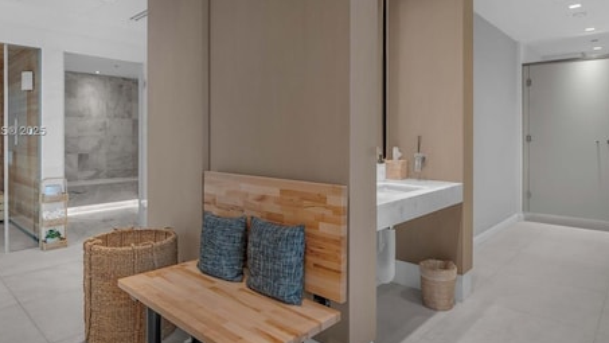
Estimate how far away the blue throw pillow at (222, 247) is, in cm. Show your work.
Opposite edges: (221, 215), (221, 280)
Real size: about 35.5 cm
Size in pixels = 280 - 215 = 65 px
Focal length: about 410 px
Depth = focal length * real size / size in pixels = 410 * 35.5 / 65 = 223.9 cm
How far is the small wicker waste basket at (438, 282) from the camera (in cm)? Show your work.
Opposite edges: (437, 259), (437, 311)
Real size: about 37.8 cm
Size in pixels = 311 - 259 = 52 px
Depth = focal length * real size / size in pixels = 410 * 37.8 / 52 = 298.0 cm
